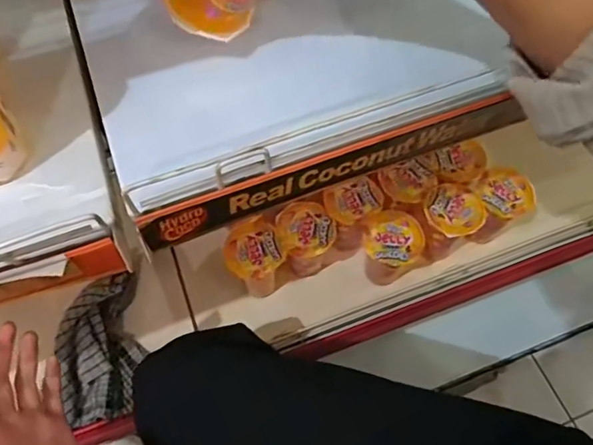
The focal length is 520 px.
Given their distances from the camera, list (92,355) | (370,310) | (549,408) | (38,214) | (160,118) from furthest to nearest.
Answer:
(549,408) > (370,310) > (92,355) > (160,118) > (38,214)

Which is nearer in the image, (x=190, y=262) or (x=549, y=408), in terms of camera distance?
(x=190, y=262)

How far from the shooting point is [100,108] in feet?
1.317

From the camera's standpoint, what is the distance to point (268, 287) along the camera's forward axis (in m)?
0.683

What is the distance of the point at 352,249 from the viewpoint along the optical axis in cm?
70.9

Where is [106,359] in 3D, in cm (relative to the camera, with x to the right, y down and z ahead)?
(-22.4, 16.2, 61.2)

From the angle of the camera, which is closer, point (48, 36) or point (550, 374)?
point (48, 36)

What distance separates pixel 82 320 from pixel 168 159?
0.332 metres

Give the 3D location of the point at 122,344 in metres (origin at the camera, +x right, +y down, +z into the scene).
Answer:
(-0.214, 0.150, 0.639)

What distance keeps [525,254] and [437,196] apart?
148mm

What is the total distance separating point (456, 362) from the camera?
3.127 ft

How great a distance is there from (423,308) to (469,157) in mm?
207

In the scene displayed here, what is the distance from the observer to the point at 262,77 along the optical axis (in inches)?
16.58

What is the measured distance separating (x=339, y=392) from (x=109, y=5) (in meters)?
0.413

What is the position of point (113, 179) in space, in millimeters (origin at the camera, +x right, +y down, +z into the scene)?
(-132, -31, 375)

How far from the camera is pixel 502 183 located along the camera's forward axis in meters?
0.647

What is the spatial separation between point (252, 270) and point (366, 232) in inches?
5.57

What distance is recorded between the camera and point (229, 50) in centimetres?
43.4

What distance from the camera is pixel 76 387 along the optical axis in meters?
0.611

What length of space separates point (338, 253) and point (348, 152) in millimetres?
344

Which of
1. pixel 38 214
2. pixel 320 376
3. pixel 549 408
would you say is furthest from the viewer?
pixel 549 408

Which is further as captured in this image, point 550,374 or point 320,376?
point 550,374

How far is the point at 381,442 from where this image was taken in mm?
484
